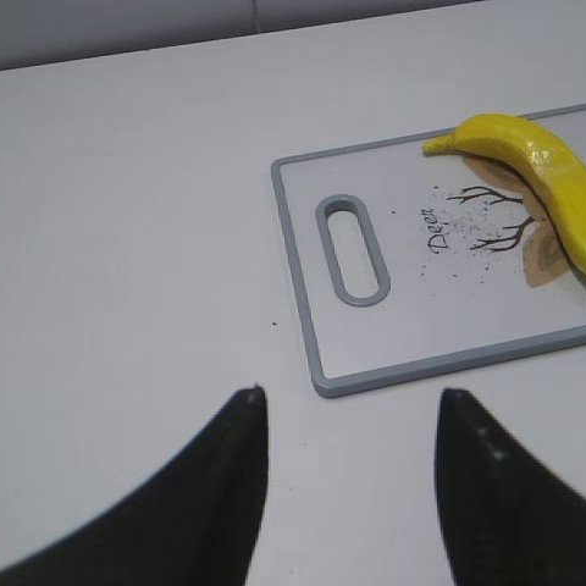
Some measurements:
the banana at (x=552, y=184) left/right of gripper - right
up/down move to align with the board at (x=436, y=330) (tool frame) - 10.0 cm down
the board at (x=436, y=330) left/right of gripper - right
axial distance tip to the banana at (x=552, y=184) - 33.4 cm
